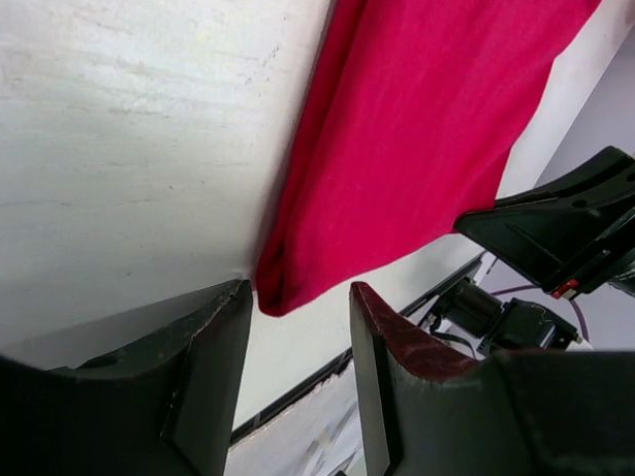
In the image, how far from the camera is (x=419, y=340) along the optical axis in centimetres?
8.9

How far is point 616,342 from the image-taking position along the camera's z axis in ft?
2.338

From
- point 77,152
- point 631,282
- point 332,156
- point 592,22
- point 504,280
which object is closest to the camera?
point 77,152

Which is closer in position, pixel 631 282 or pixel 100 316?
pixel 100 316

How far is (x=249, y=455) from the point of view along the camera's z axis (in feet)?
0.857

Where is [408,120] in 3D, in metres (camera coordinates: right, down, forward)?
(0.035, -0.046, 0.158)

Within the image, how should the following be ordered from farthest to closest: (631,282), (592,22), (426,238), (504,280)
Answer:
(504,280) → (592,22) → (631,282) → (426,238)

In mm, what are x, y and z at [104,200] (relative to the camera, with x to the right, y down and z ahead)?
(-47, -8, 89)

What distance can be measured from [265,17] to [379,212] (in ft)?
0.357

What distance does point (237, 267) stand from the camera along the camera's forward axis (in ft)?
0.468

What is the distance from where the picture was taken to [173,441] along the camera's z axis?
2.97 inches

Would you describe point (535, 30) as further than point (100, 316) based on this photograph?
Yes

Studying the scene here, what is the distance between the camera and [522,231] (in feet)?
0.951

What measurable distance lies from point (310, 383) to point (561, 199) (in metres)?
0.218

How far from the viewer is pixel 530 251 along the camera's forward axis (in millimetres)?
297

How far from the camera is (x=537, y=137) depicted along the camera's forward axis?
1.544 feet

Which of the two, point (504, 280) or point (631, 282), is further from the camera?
point (504, 280)

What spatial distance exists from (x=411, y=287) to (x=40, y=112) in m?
0.342

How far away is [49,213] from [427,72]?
130mm

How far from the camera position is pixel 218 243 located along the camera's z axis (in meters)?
0.127

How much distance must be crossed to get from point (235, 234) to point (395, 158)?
3.05 inches

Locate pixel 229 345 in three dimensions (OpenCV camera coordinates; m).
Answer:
(-0.027, 0.033, 0.123)

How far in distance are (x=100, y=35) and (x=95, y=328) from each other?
0.073 metres
